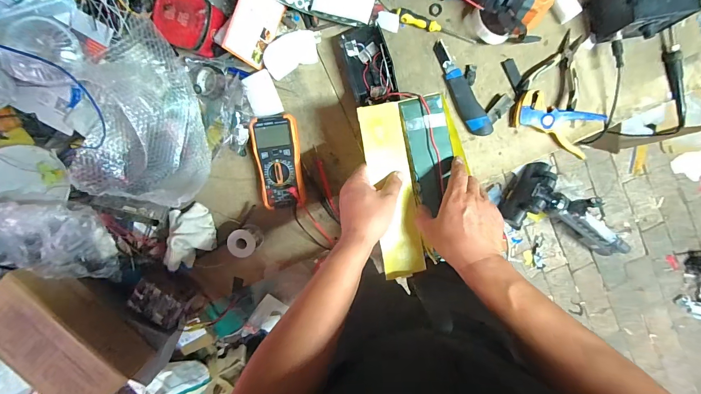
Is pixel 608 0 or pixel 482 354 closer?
pixel 482 354

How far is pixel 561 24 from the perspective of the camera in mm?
596

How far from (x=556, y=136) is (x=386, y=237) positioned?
1.319 feet

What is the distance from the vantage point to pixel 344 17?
0.576m

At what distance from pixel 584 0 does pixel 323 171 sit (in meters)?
0.596

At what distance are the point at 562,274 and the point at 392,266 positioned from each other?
4.161 ft

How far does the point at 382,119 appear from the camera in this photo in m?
0.481

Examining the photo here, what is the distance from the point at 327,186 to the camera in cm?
63.6

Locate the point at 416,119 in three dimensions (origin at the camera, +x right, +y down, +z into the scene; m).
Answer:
(0.104, -0.122, 0.494)

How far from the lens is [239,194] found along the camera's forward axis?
25.34 inches

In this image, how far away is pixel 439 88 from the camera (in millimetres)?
610

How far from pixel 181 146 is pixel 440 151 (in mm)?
468

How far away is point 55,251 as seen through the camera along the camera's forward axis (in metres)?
0.552

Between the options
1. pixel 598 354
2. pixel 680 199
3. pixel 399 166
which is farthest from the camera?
pixel 680 199

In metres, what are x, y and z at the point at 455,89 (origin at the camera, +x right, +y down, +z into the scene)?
(0.201, -0.206, 0.600)

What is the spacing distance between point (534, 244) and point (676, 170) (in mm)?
670

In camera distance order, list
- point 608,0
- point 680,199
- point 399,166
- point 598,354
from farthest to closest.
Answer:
point 680,199, point 608,0, point 399,166, point 598,354

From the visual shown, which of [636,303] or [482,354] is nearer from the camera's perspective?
[482,354]

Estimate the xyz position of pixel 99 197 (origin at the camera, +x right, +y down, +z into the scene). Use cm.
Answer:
(-43.7, 0.1, 54.4)

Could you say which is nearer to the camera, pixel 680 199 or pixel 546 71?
pixel 546 71

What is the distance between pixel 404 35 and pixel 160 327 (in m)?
0.740

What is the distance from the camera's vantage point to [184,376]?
3.854 ft

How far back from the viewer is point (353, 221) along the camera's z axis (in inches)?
16.90
